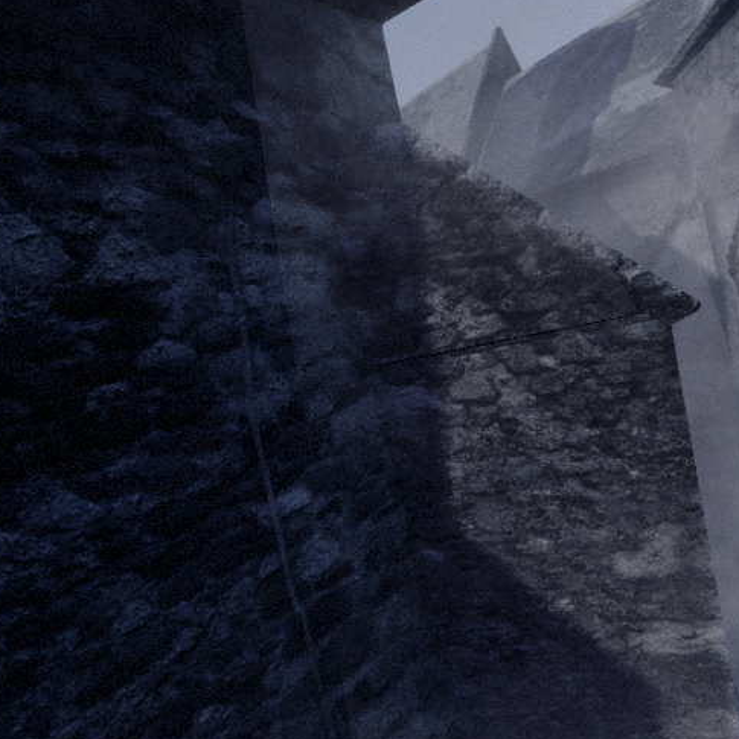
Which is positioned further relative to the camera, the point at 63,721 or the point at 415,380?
the point at 415,380

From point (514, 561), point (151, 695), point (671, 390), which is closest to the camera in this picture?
point (151, 695)

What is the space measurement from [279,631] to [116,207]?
2.00 m

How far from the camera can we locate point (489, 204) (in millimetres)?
2453

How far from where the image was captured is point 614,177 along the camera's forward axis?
9803mm

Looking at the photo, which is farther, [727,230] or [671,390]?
[727,230]

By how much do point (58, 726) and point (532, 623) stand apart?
2.21 metres

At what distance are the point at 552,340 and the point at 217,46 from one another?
2.22 m

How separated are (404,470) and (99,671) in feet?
5.29

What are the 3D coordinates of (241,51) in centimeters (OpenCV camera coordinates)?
(-63, -160, 244)

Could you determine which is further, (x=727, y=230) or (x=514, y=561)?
(x=727, y=230)

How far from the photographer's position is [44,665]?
1860 mm

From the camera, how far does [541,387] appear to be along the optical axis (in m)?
2.56

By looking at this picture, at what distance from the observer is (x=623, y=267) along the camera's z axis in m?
2.31

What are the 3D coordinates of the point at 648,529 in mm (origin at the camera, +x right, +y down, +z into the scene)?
(1484, 843, 2495)

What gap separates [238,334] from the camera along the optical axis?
92.2 inches

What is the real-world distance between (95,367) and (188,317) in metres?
0.41

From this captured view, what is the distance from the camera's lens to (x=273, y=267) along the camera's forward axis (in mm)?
2471

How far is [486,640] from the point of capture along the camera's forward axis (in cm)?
288

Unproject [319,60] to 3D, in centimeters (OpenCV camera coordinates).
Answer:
(-28, -176, 272)

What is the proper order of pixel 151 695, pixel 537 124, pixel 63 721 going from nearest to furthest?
1. pixel 63 721
2. pixel 151 695
3. pixel 537 124

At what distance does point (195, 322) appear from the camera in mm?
2228

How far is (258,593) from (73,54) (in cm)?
239
